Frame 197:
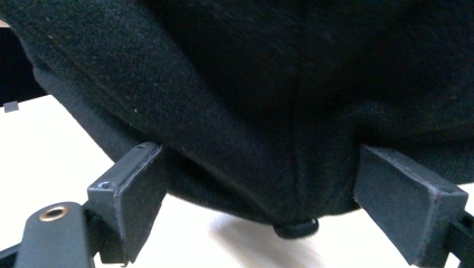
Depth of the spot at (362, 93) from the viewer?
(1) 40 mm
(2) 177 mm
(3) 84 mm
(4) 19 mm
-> (3) 84 mm
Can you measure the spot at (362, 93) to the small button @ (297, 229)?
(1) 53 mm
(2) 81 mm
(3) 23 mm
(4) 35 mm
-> (2) 81 mm
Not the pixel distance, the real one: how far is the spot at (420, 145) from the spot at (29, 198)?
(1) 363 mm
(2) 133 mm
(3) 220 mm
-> (1) 363 mm
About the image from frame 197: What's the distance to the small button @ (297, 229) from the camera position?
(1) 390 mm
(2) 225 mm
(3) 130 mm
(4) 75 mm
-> (3) 130 mm
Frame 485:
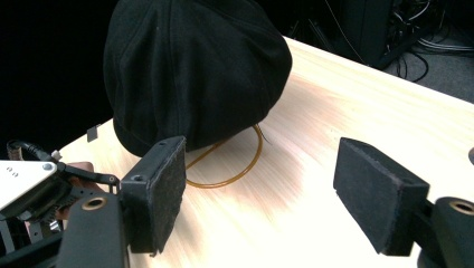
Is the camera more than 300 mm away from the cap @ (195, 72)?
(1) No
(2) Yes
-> (1) No
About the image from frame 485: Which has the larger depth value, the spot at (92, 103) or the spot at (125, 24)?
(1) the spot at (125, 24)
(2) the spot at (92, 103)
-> (2) the spot at (92, 103)
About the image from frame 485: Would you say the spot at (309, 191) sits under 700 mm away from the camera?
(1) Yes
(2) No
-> (1) Yes
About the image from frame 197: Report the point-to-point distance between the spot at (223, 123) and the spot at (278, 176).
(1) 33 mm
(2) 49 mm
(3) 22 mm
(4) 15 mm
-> (1) 33 mm
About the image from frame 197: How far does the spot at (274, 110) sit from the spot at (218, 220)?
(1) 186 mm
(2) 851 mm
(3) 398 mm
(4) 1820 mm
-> (1) 186 mm
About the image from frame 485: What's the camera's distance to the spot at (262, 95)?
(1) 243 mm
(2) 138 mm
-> (1) 243 mm
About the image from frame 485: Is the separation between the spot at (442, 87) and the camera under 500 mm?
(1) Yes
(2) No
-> (2) No
